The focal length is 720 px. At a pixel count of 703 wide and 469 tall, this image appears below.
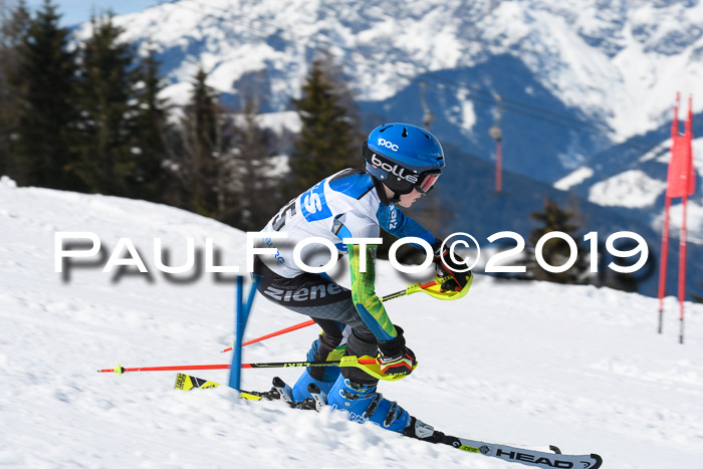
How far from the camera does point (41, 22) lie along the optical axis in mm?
38656

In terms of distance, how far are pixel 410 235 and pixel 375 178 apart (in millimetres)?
669

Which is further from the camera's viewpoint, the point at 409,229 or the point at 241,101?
the point at 241,101

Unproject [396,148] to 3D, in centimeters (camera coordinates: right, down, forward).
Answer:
(22, -43, 359)

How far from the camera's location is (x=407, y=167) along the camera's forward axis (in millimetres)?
3572

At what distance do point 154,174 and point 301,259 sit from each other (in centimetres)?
3586

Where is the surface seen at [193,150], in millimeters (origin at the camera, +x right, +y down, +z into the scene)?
(-8671, -4625, 39344)

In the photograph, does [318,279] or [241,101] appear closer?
[318,279]

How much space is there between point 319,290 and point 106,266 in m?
5.15

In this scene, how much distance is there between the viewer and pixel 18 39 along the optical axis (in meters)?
43.5

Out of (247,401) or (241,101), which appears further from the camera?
(241,101)

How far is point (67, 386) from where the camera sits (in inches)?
141

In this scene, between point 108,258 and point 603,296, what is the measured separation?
6.96 metres

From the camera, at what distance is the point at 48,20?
127 ft

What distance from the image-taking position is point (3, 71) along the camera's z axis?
4194cm

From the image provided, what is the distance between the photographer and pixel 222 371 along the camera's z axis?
4969mm

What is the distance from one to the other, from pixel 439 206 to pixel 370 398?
36249mm

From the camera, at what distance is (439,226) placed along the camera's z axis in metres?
38.8

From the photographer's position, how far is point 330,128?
38.0 m

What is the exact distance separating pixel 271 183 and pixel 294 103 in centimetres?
457

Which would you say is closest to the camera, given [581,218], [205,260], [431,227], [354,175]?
[354,175]

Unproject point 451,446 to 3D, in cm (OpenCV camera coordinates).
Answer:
(54, 115, 389)

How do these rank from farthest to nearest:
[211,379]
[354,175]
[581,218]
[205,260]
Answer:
[581,218]
[205,260]
[211,379]
[354,175]
